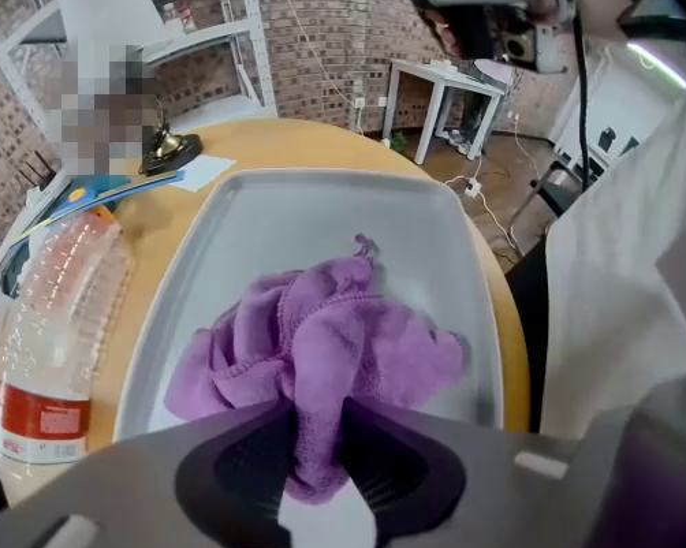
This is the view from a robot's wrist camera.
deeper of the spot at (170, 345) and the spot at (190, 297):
the spot at (190, 297)
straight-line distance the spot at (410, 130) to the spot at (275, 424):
2568 mm
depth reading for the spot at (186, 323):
134 mm
